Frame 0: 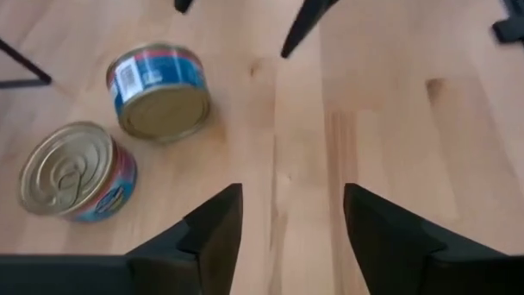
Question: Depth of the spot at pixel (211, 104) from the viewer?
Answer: 29.1 cm.

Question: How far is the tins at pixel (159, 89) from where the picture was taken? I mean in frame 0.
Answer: 21.2 cm.

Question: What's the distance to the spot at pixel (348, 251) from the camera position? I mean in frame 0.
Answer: 20.7 cm.

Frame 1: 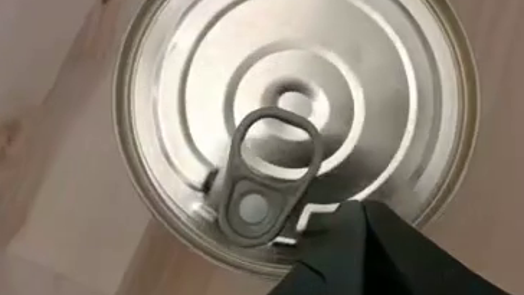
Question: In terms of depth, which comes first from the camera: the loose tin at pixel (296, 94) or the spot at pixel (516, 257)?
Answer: The loose tin at pixel (296, 94).

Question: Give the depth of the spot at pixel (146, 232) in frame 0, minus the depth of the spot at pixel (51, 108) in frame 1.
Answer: 8.2 cm.

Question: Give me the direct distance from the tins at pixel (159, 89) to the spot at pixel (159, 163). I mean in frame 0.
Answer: 8.5 cm.

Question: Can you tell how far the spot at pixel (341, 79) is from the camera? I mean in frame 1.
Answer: 12.3 cm.

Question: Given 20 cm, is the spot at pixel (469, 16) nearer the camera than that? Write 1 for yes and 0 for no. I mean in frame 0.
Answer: 0

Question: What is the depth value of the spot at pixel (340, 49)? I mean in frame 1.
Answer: 12.3 cm.

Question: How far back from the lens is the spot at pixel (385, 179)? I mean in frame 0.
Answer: 22.6 cm.

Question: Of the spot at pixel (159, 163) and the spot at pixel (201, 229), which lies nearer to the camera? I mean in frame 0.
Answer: The spot at pixel (201, 229).

